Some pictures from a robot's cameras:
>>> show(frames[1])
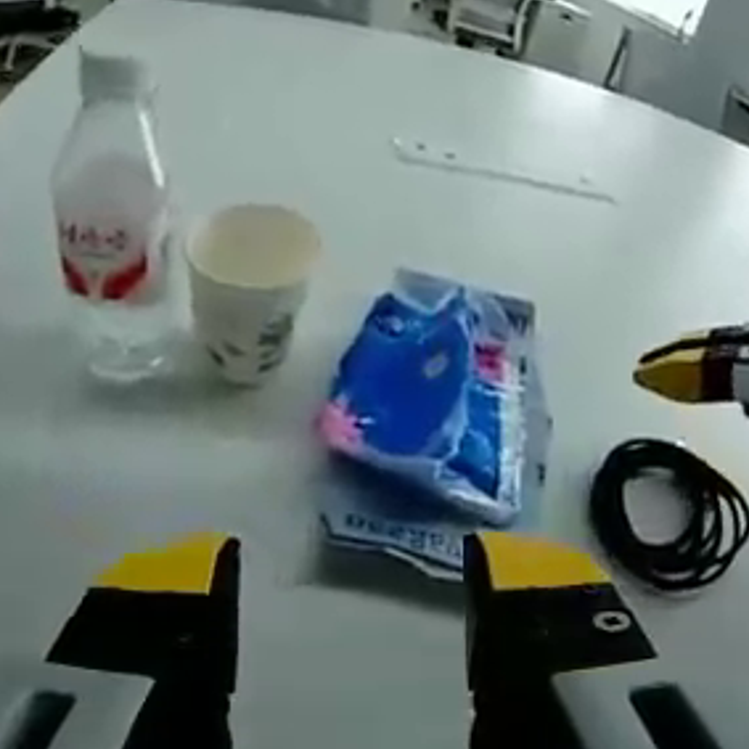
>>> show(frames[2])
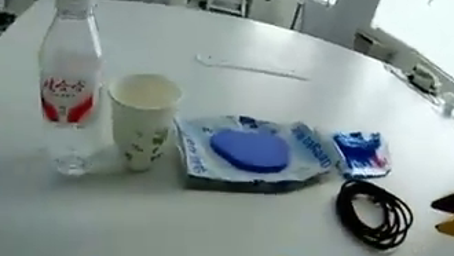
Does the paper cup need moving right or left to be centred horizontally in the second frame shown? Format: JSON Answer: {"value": "right"}
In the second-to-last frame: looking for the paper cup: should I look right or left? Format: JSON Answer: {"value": "left"}
